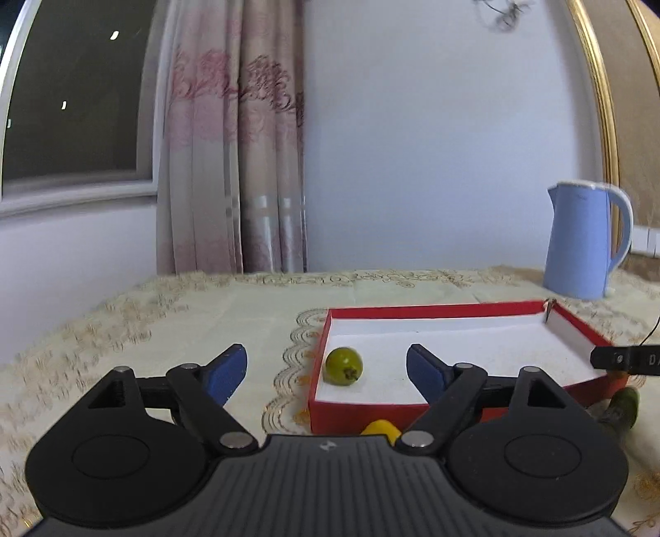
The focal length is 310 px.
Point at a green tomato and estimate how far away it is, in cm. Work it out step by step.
Location: (342, 370)
Opposite edges: (324, 366), (362, 366)
Size in the image = 362 - 324 = 38 px
True size ~ 3.5 cm
Depth = focal length * true size / size in the image = 310 * 3.5 / 38 = 28.6 cm
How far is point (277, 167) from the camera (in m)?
1.095
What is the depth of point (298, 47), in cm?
116.4
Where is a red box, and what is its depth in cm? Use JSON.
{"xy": [548, 336], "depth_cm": 32.3}
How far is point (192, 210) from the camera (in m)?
0.826
